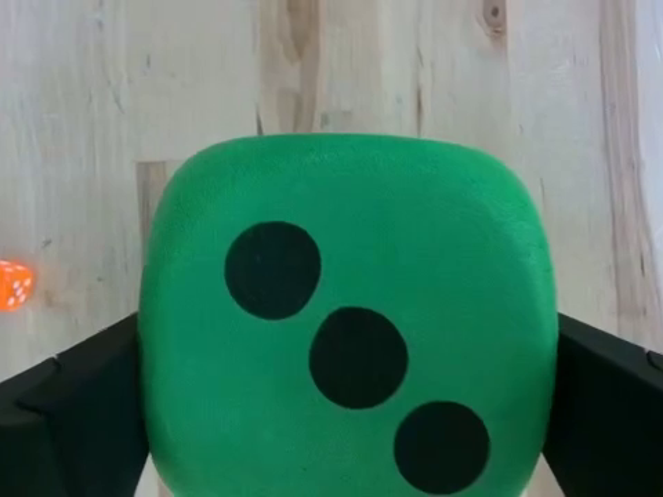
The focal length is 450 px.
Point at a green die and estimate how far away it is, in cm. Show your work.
Position in the image: (348, 325)
Edge pixels: (140, 316), (555, 316)
Size in the image = 555 - 140 = 415 px
Physical size ≈ 7.4 cm
Depth = focal length * physical size / size in the image = 450 * 7.4 / 415 = 8.0 cm
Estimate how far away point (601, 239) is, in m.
0.155
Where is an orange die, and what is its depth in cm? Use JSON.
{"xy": [0, 278], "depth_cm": 14.9}
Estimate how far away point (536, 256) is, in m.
0.078
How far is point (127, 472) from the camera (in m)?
0.081
